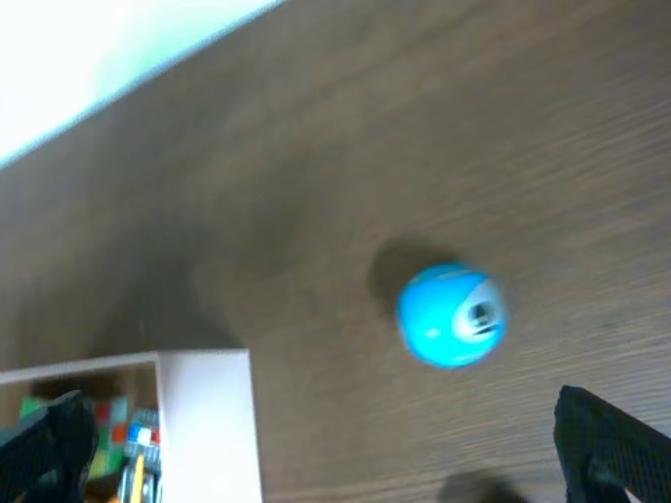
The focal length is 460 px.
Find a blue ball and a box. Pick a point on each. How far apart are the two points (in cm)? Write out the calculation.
Blue ball: at (452, 309), depth ~ 24.3 cm
Box: at (192, 384), depth ~ 27.3 cm
Gap in the image plane ~ 15.6 cm
Depth gap = 27.3 - 24.3 = 3.0 cm
Total distance = sqrt(gap in the image plane**2 + depth gap**2) = sqrt(15.6**2 + 3.0**2) = 15.9 cm
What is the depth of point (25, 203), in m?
0.48
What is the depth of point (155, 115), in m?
0.43
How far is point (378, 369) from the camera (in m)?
0.31
